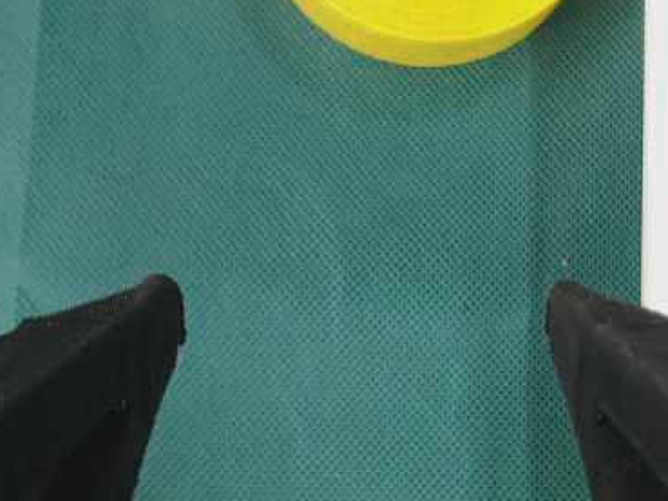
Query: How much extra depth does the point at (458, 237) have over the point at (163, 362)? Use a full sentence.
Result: The extra depth of the point at (458, 237) over the point at (163, 362) is 100 mm.
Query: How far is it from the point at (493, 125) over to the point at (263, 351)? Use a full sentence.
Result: The real-world distance between the point at (493, 125) and the point at (263, 351) is approximately 70 mm.
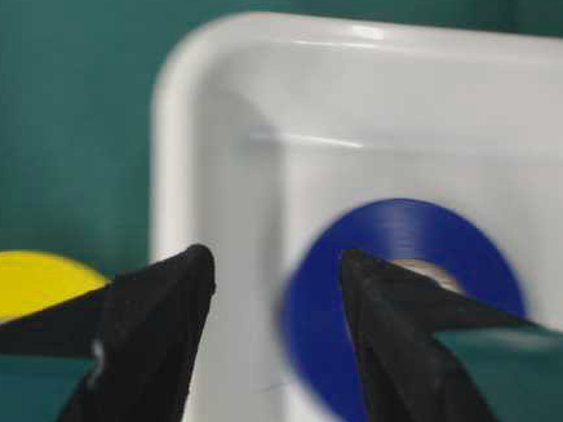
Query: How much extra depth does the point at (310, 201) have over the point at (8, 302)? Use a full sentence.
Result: The extra depth of the point at (310, 201) over the point at (8, 302) is 38 mm.
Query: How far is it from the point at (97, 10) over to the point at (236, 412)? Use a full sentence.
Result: The real-world distance between the point at (97, 10) and the point at (236, 412) is approximately 137 mm.
